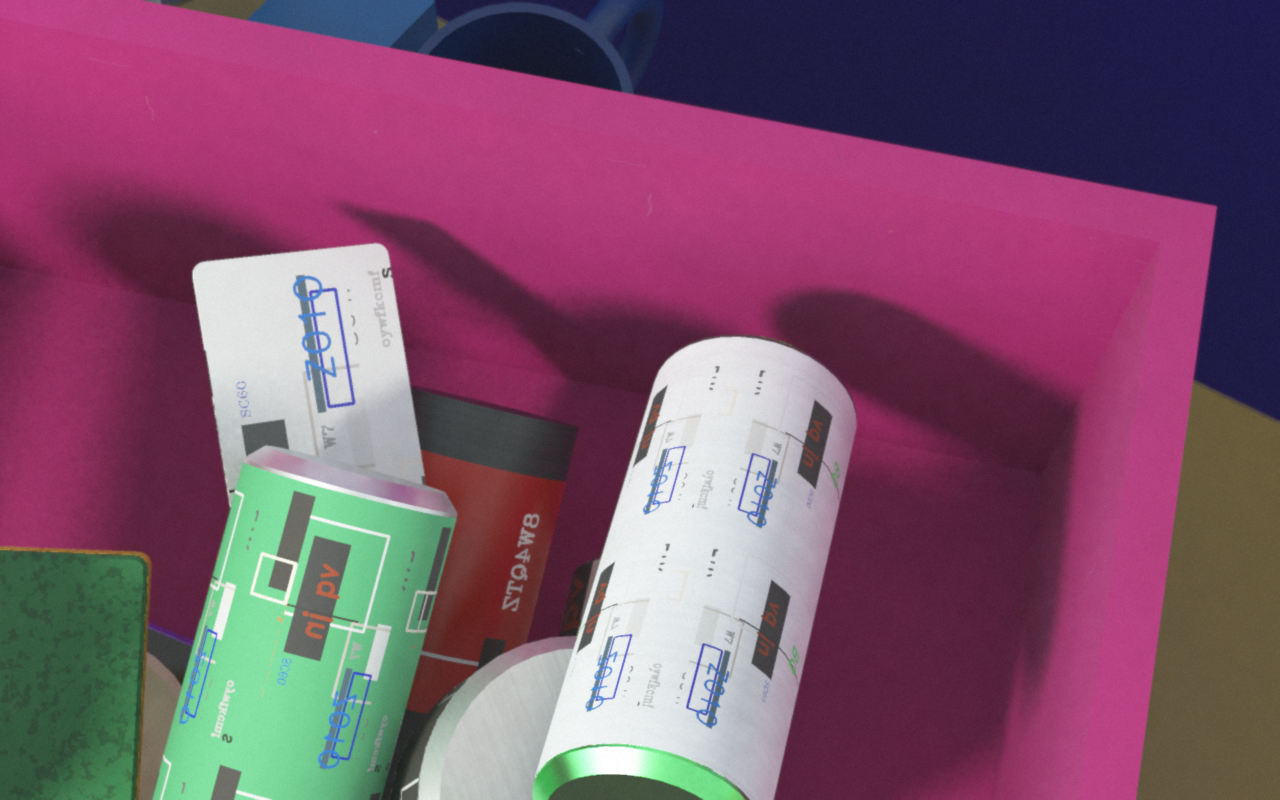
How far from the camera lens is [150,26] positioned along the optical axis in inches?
22.98

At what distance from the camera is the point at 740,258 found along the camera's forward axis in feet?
2.047

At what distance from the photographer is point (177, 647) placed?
2.268 ft

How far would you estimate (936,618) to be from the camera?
27.77 inches

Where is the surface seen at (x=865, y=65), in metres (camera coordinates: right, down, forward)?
(0.121, -0.180, 1.290)

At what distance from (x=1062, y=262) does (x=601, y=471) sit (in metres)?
0.185

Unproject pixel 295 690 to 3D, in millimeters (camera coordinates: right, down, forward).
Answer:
(-79, 67, 552)

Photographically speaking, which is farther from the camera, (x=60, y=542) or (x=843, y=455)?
(x=60, y=542)

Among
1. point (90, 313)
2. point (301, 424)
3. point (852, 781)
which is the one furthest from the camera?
point (90, 313)

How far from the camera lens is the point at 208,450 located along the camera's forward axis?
2.368 ft

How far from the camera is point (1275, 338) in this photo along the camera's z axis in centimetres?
132.6

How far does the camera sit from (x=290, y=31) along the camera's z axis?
584mm

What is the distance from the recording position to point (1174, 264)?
0.564 metres

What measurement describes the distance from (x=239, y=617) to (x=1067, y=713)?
0.195 meters

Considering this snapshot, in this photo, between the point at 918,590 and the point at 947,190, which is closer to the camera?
the point at 947,190

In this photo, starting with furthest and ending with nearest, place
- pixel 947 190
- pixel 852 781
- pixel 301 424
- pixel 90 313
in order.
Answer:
pixel 90 313, pixel 852 781, pixel 301 424, pixel 947 190

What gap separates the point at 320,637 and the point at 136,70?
0.499 feet

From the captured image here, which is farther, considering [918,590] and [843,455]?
[918,590]

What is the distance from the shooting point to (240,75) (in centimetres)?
58.6

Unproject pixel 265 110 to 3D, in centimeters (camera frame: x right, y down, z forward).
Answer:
(-9.4, -7.3, 60.1)

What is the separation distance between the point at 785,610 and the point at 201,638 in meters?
0.138

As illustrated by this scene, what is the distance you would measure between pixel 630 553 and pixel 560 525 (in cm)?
15.8

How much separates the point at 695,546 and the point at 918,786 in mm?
170
